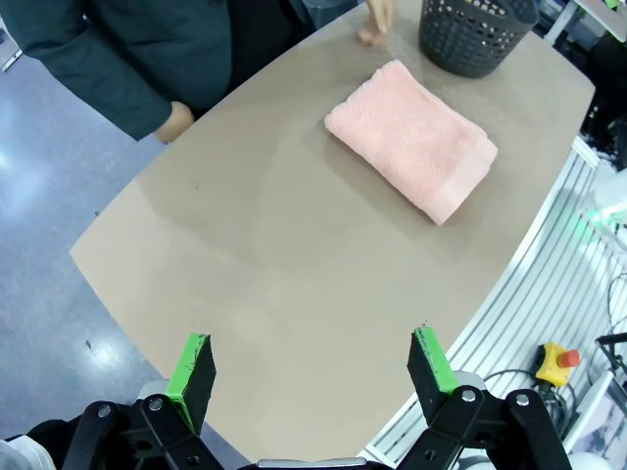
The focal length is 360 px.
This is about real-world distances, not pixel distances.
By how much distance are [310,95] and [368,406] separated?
1.830 feet

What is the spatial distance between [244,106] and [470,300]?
535mm

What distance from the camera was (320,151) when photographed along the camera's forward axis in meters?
0.61

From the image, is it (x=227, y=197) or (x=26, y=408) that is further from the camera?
(x=26, y=408)

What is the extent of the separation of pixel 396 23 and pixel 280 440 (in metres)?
0.88

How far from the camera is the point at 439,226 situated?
575mm

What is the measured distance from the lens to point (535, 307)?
68.7 cm

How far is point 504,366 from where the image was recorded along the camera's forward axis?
0.65 meters

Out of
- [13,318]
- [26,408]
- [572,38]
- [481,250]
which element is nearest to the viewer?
[481,250]

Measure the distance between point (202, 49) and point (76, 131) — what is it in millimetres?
1613

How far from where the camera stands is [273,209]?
578mm

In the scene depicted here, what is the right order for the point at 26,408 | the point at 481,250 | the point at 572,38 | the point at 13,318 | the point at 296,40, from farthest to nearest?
1. the point at 572,38
2. the point at 13,318
3. the point at 26,408
4. the point at 296,40
5. the point at 481,250

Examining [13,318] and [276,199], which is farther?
[13,318]

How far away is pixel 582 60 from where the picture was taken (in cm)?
156.3

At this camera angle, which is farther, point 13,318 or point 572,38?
point 572,38

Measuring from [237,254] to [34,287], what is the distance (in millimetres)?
1557

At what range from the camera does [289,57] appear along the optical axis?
2.206 ft

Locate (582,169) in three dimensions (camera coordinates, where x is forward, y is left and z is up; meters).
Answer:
(0.790, -0.768, 0.201)

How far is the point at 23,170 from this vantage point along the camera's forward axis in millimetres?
1574

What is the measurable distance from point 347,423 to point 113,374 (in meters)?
1.30

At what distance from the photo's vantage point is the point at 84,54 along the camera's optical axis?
15.54 inches

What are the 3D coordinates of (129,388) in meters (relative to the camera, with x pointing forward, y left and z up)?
(1.319, 0.796, -0.645)

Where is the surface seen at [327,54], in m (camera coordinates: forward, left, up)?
(0.677, -0.033, 0.391)
